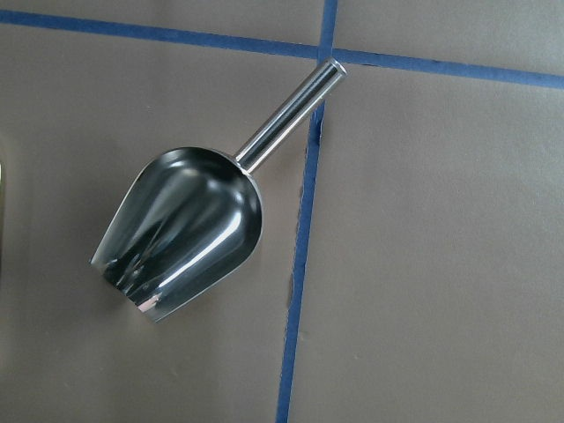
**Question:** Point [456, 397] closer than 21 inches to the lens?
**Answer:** yes

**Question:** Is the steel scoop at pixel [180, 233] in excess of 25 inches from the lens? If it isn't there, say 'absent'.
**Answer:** no

